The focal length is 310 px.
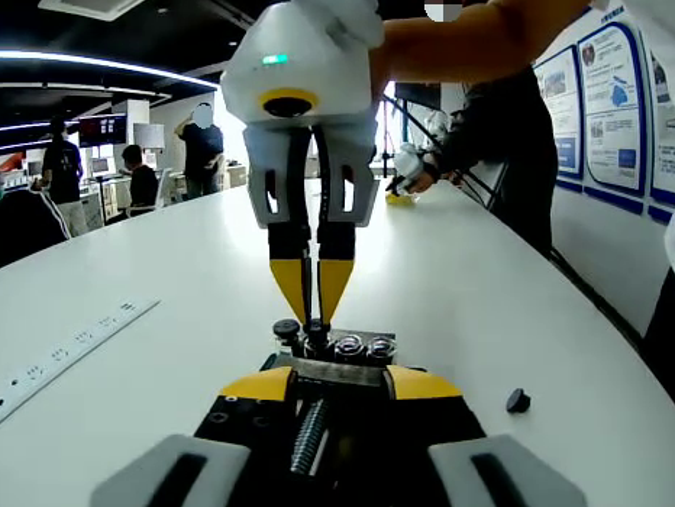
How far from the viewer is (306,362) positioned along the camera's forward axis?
195 mm

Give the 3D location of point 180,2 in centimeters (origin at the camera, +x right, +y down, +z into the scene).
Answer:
(-193.2, -290.8, 233.8)

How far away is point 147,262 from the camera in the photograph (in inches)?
19.13

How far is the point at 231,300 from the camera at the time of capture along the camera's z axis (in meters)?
0.37

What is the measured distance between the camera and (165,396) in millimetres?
205

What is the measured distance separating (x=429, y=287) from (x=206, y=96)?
654.2cm

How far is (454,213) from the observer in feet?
2.61

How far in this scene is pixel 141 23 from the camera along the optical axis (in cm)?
248.8

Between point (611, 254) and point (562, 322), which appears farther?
point (611, 254)

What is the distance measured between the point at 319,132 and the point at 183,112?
6749mm

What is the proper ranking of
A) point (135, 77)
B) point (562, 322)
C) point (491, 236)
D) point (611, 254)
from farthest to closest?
point (135, 77)
point (611, 254)
point (491, 236)
point (562, 322)

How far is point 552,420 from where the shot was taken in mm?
160

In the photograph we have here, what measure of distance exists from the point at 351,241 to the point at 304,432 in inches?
4.62

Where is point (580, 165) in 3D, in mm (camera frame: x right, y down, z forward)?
(1867, -642, 1740)

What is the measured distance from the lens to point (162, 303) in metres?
0.35

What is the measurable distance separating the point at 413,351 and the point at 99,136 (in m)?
3.49

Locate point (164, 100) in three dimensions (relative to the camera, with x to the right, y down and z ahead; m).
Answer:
(-3.817, -3.218, 5.272)

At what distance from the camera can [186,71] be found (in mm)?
4386

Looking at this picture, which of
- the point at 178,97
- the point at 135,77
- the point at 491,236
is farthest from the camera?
the point at 178,97

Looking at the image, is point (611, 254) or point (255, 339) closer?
point (255, 339)

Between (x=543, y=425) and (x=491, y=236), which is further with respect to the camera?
(x=491, y=236)

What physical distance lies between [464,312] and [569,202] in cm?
240.4

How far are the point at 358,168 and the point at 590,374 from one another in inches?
10.64
